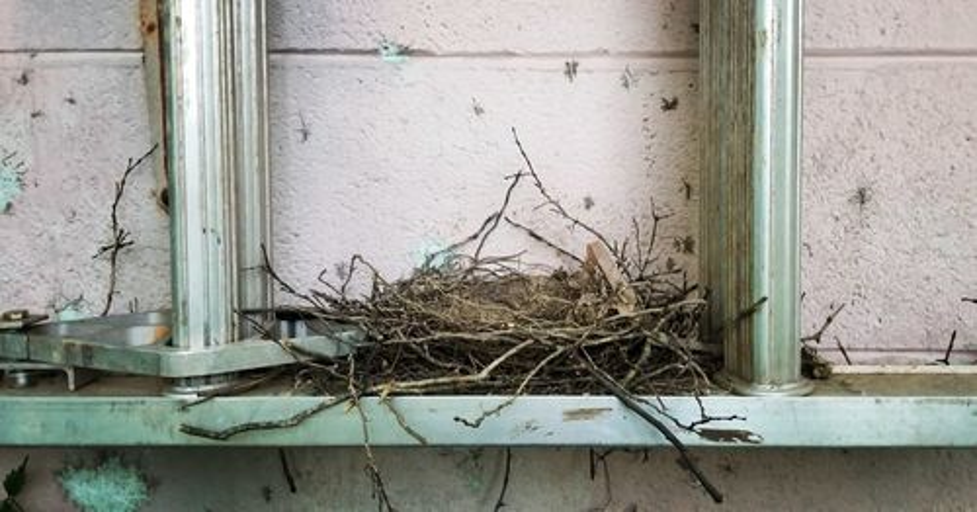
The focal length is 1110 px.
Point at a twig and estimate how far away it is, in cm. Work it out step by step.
Position in the image: (118, 229)
Edge pixels: (100, 315), (153, 145)
Size in the image = √((153 - 100)² + (315 - 145)²) = 178 px
Actual size ≈ 10.6 cm
Depth = focal length · actual size / size in the image = 1110 · 10.6 / 178 = 66.1 cm
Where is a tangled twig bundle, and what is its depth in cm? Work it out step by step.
Position in the image: (512, 327)
Edge pixels: (184, 428), (700, 315)
Size in the image = √((700 - 184)² + (428 - 315)²) = 528 px
Actual size ≈ 28.3 cm
Depth = focal length · actual size / size in the image = 1110 · 28.3 / 528 = 59.5 cm
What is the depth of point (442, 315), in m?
0.59
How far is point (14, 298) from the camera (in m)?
0.67
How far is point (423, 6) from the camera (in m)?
0.66
